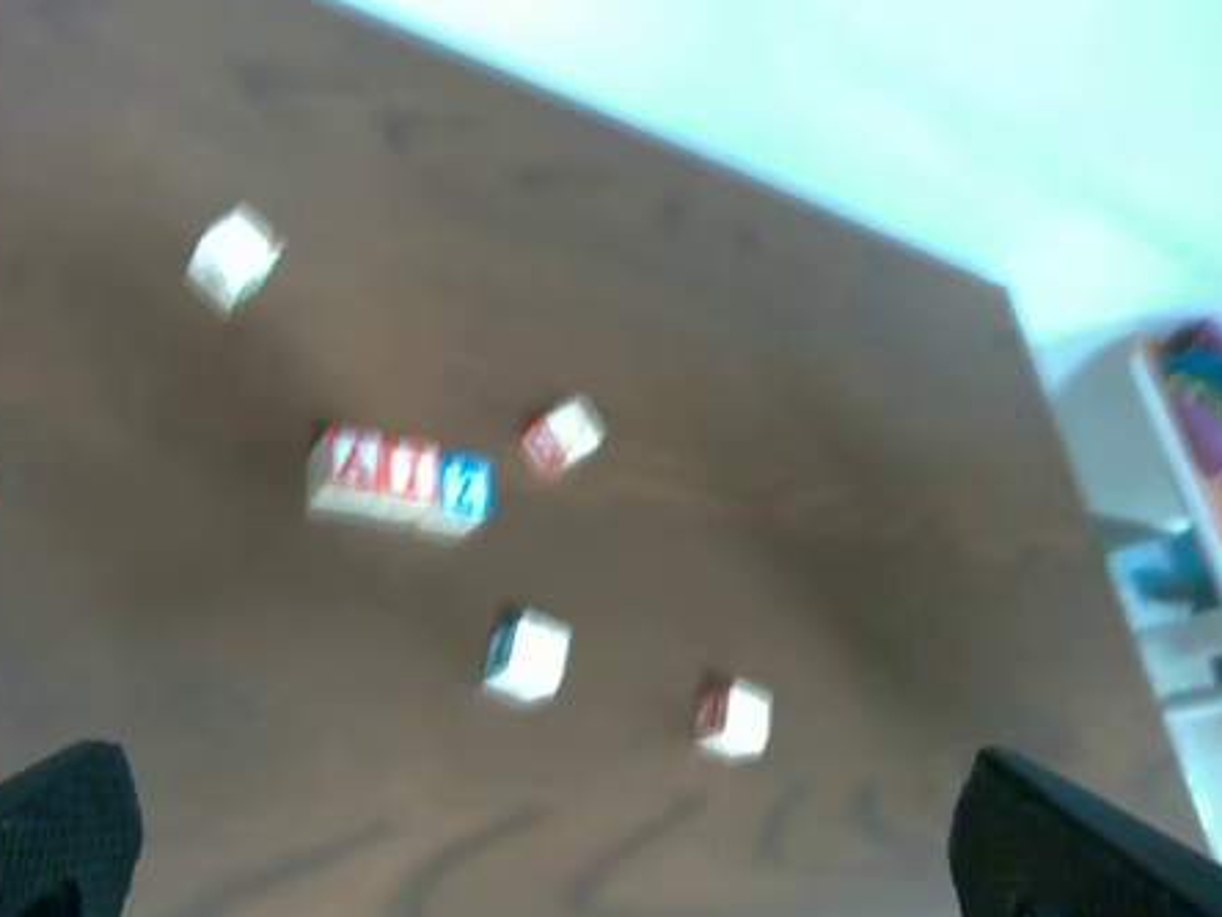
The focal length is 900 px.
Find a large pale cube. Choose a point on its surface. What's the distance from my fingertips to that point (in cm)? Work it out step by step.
Where the fingertips would meet: at (530, 791), depth ≈ 9.5 cm
Large pale cube: at (240, 249), depth ≈ 45.5 cm
Forward = object depth - fingertip depth = 45.5 - 9.5 = 36.0 cm
Right of the fingertips ≈ -15.1 cm
Down from the fingertips ≈ -14.9 cm
Straight-line distance = √(forward² + right² + down²) = √(36.0² + (-15.1)² + (-14.9)²) = 41.8 cm
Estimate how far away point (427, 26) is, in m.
0.66
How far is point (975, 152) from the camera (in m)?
0.84
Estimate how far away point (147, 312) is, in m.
0.44
